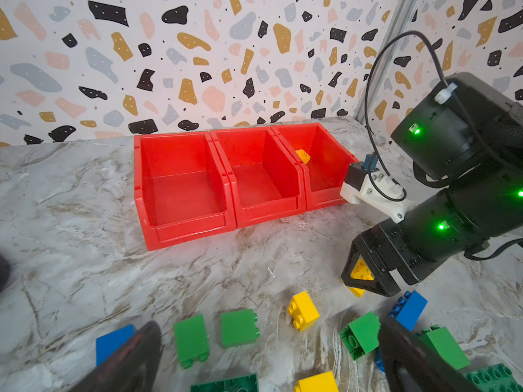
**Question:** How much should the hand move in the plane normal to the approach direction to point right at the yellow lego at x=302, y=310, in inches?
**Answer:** Right by 1.7 in; down by 5.1 in

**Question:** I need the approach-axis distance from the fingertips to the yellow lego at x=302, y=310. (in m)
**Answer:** 0.121 m

